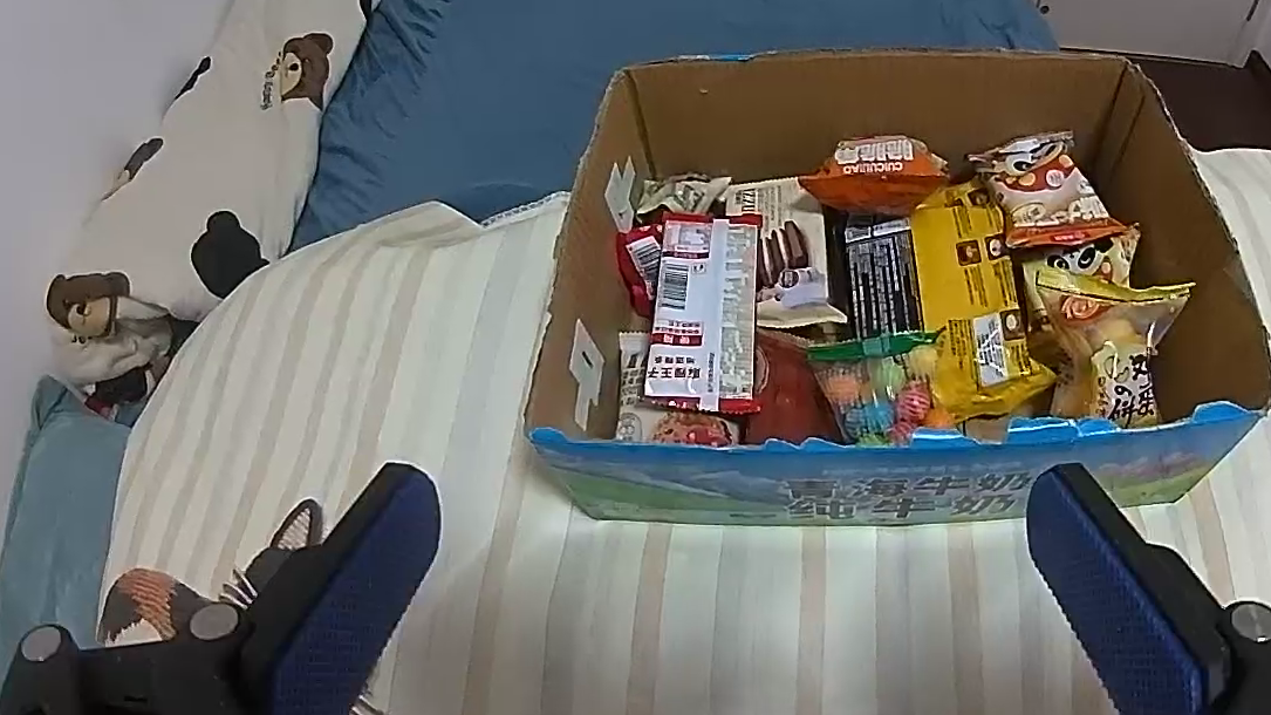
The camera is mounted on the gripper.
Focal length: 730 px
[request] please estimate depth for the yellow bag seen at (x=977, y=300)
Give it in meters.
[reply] 0.355 m
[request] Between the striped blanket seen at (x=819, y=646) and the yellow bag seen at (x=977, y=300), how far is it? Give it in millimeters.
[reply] 188 mm
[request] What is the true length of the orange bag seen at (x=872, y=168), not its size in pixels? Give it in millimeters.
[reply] 84 mm
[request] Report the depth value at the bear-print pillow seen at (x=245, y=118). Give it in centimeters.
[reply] 87.7 cm
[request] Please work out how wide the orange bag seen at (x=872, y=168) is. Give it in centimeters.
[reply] 4.4 cm
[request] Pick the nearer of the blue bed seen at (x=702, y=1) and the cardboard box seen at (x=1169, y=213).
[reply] the cardboard box
